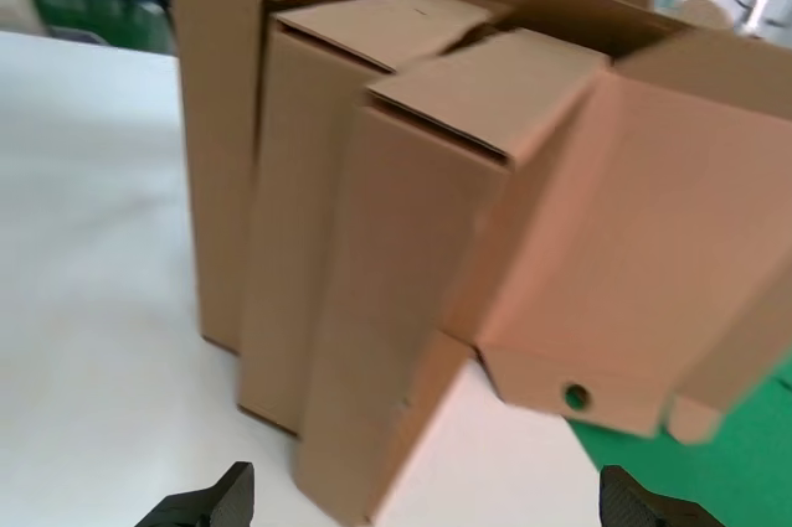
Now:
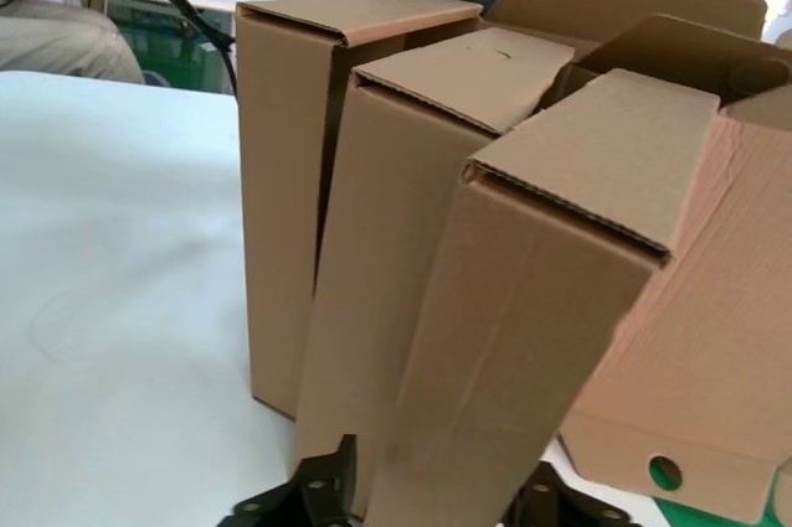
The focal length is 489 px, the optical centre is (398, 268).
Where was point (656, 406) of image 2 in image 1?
[570, 339]
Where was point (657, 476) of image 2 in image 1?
[571, 401]
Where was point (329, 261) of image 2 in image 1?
[261, 192]
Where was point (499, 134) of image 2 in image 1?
[393, 71]
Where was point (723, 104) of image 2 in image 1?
[613, 62]
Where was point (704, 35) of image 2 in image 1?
[596, 0]
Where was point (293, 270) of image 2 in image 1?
[233, 209]
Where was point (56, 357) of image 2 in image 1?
[6, 303]
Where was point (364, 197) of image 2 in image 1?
[288, 132]
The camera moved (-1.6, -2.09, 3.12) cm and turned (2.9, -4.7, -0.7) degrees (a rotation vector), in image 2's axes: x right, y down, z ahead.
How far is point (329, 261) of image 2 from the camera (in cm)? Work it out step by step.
Match in image 1: (261, 192)
Lens distortion: small
Corrected for the turn = (261, 192) rotated by (-2.9, 4.7, 0.7) degrees = (305, 217)
Shift in y = 217 - 261 = -44 px
Pixels from centre = 217 - 268 = -51 px
Depth = (focal length * move down - pixels from centre * move ahead) / shift = (489 * (-2.09) - (-51) * 3.12) / (-44) = (-1022.01 - (-159.12)) / (-44) = -862.89 / (-44) = 19.6 cm
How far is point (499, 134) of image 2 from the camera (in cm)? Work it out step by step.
Match in image 1: (393, 71)
Lens distortion: small
Corrected for the turn = (393, 71) rotated by (-2.9, 4.7, 0.7) degrees = (435, 99)
Shift in x = 435 - 499 = -64 px
Pixels from centre = 435 - 398 = 37 px
Depth = (focal length * move right - pixels from centre * move ahead) / shift = (489 * (-1.6) - 37 * 3.12) / (-64) = (-782.4 - 115.44) / (-64) = -897.84 / (-64) = 14.0 cm
